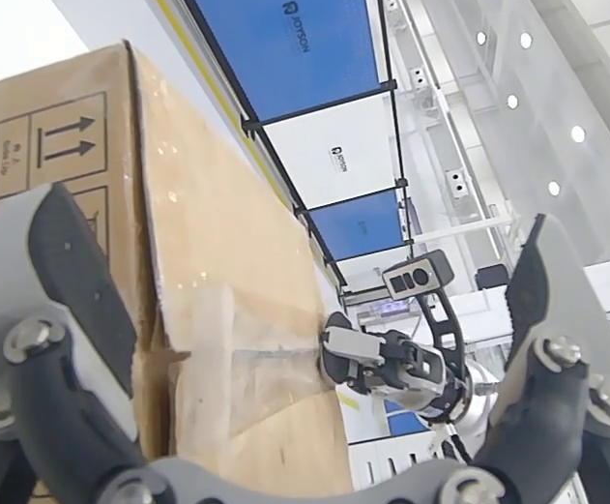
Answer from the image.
point x=165, y=160 depth estimate: 0.17m
point-to-point distance point x=165, y=160–point x=2, y=3: 0.28m
straight-line distance point x=296, y=166 to point x=608, y=77: 6.34m
more distant of point x=296, y=166 / point x=334, y=203: point x=334, y=203
camera depth of point x=488, y=53: 8.76m
